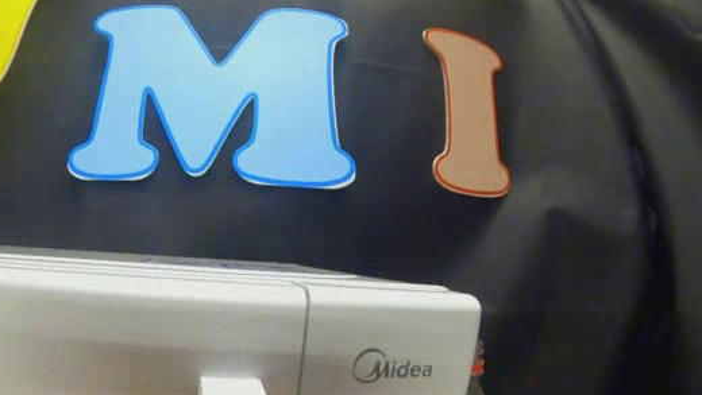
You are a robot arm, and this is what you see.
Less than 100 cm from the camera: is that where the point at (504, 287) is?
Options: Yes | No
Yes
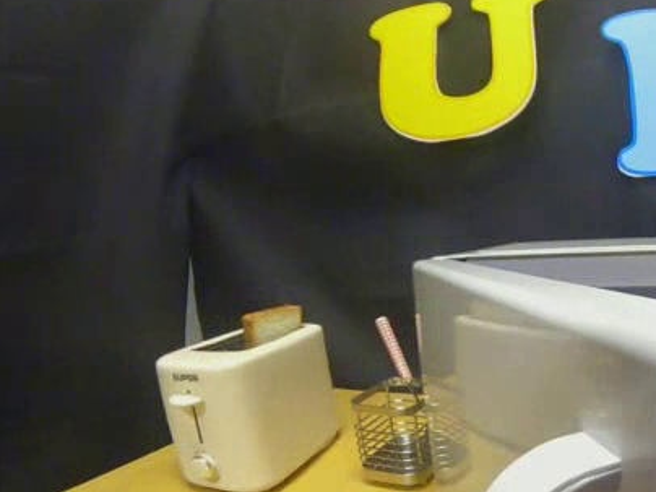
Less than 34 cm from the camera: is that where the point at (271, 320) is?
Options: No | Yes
No
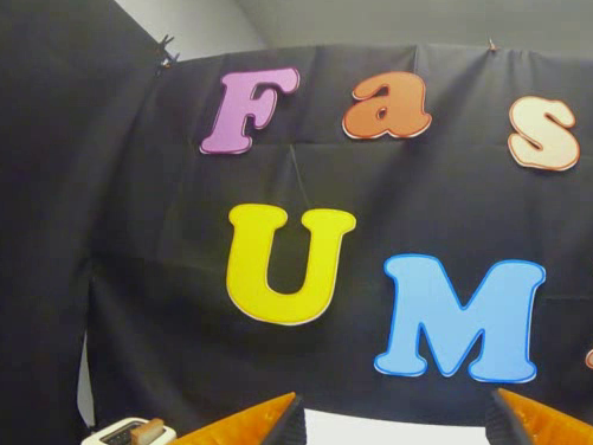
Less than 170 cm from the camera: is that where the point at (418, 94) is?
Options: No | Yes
Yes
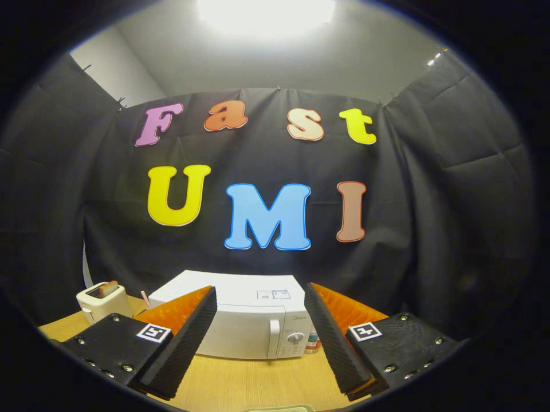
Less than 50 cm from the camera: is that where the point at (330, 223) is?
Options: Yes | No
No
